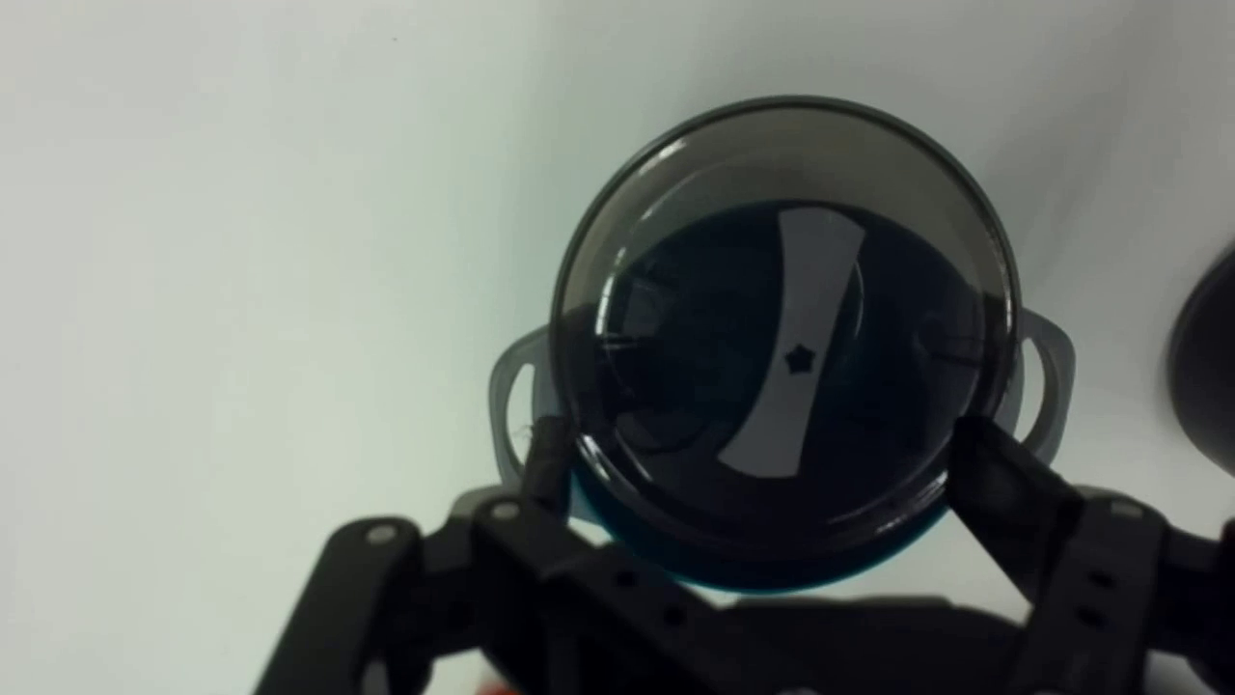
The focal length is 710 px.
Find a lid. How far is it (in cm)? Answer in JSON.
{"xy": [785, 328], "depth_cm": 15.6}
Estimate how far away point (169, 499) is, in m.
0.289
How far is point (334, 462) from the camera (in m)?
0.282
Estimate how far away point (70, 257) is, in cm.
24.9
